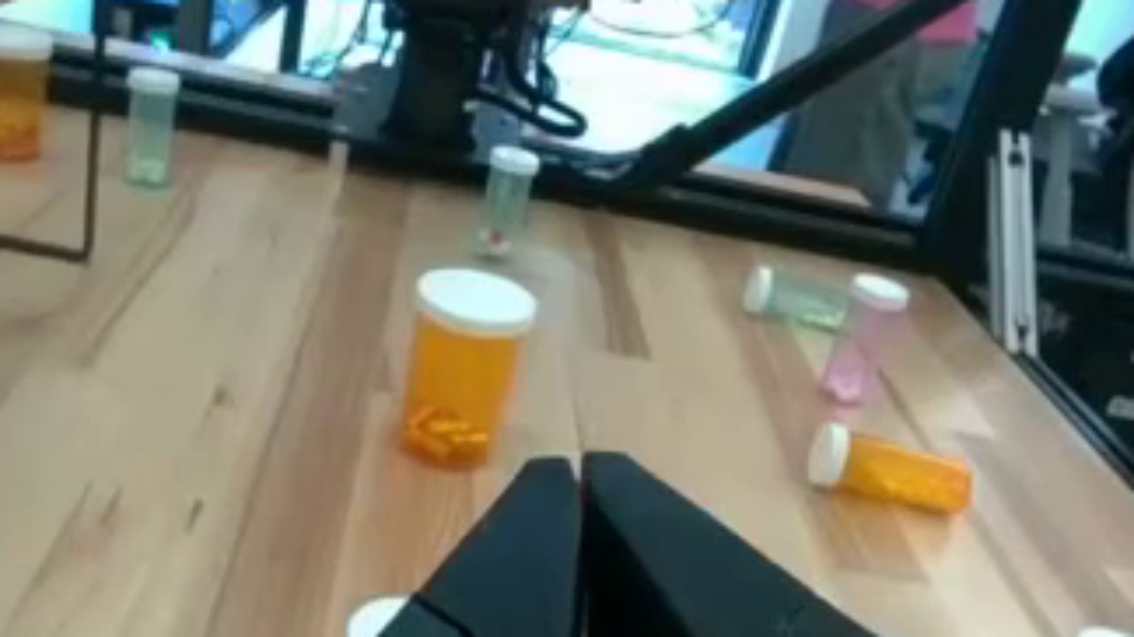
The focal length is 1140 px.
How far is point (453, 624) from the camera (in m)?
0.071
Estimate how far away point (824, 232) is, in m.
0.769
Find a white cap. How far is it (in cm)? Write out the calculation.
Location: (477, 302)
Edge pixels: (418, 302), (533, 302)
Span in pixels = 533 − 418 = 115 px
Physical span ≈ 4.5 cm
Depth = focal length × physical span / span in pixels = 1140 × 4.5 / 115 = 44.6 cm
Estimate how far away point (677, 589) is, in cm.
7.5
